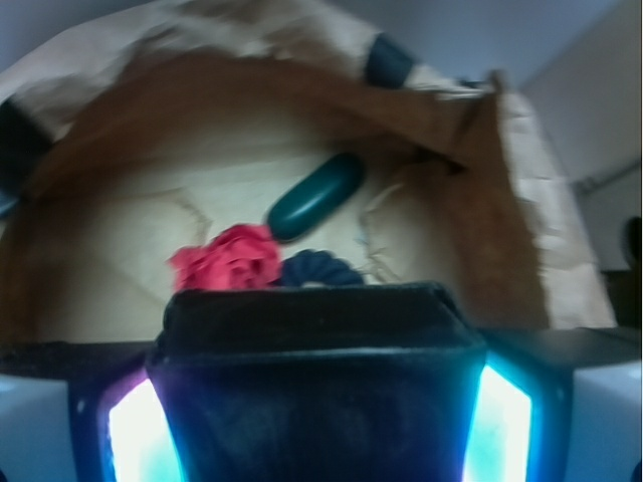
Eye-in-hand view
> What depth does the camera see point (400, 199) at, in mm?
218
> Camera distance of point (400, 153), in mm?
225
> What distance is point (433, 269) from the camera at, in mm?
210
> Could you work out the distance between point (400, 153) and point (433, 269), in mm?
82
